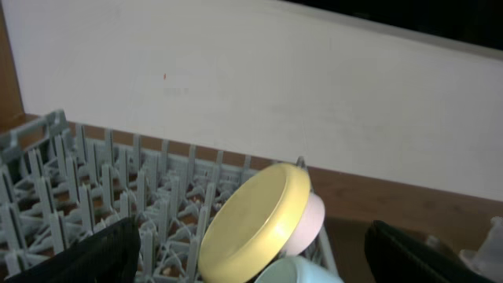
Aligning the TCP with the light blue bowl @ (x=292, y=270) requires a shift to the right.
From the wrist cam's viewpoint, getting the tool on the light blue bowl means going down.
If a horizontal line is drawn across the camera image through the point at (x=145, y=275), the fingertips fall above it.
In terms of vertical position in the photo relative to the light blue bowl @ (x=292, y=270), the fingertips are further up.
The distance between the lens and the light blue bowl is 0.248 meters.
